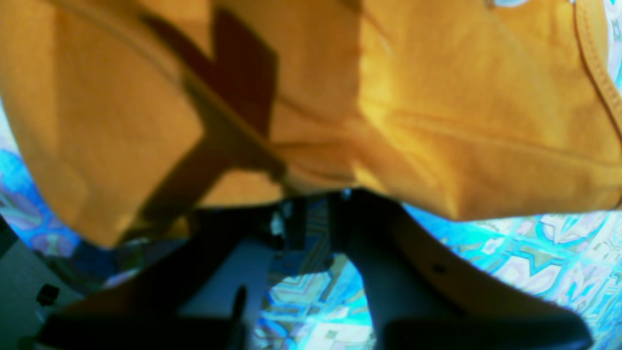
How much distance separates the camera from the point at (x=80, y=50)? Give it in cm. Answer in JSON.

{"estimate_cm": 7.6}

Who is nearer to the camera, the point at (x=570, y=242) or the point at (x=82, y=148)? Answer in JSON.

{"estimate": "point at (x=82, y=148)"}

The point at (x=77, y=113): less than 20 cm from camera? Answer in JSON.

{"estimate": true}

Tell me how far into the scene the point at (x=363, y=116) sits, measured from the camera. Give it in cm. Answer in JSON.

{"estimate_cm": 10.0}

